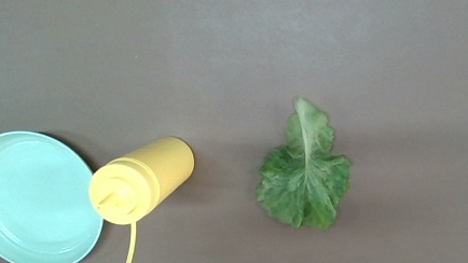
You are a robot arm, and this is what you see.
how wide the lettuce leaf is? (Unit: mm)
112

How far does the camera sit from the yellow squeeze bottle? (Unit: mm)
394

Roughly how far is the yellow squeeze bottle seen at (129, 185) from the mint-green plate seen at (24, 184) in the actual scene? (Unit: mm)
281

